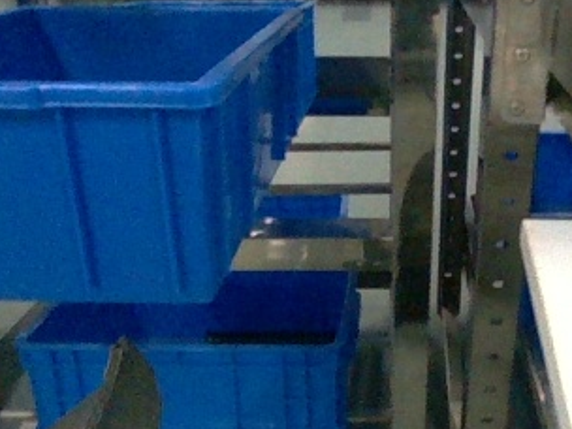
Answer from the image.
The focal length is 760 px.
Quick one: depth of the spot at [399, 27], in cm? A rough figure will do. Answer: 62
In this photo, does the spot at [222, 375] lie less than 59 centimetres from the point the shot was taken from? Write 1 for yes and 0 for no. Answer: 0
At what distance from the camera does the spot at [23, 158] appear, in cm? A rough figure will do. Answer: 57
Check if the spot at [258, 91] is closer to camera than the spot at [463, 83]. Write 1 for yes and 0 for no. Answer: 1
